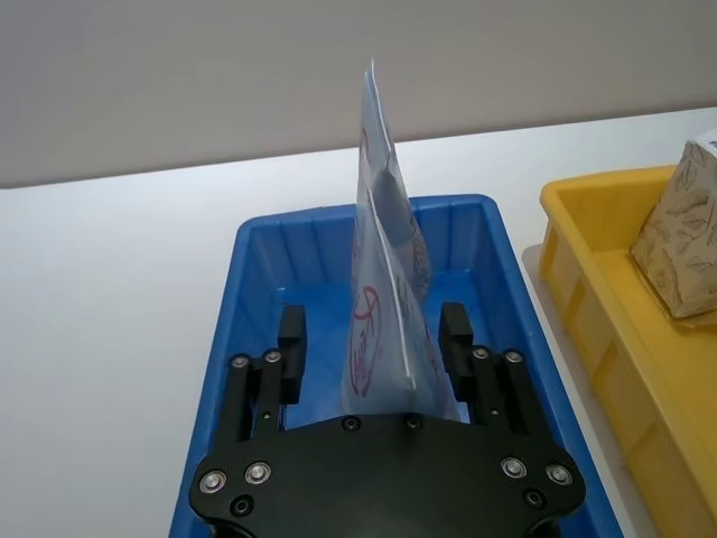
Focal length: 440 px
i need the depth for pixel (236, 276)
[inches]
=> approximately 11.8 inches
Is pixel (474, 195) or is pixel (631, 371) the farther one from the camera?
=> pixel (474, 195)
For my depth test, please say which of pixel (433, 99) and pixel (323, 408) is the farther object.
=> pixel (433, 99)
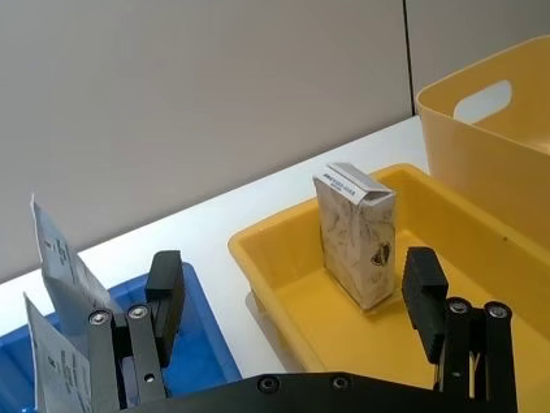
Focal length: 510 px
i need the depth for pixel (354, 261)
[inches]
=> approximately 16.4 inches
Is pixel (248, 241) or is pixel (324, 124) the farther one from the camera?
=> pixel (324, 124)
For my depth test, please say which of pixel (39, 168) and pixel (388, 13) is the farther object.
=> pixel (388, 13)
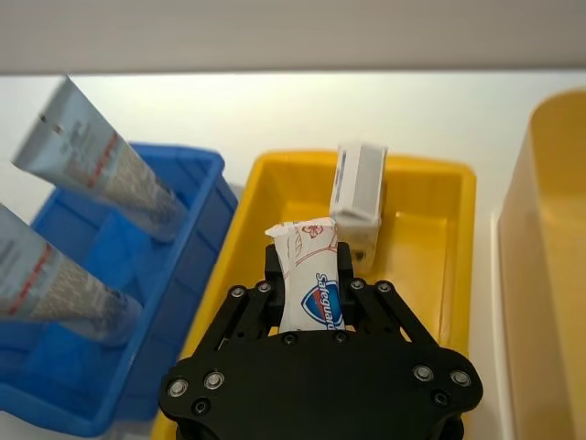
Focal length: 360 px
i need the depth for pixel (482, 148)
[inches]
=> approximately 14.7 inches
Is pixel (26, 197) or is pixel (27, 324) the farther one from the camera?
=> pixel (26, 197)
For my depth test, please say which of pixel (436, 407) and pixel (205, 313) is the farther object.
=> pixel (205, 313)
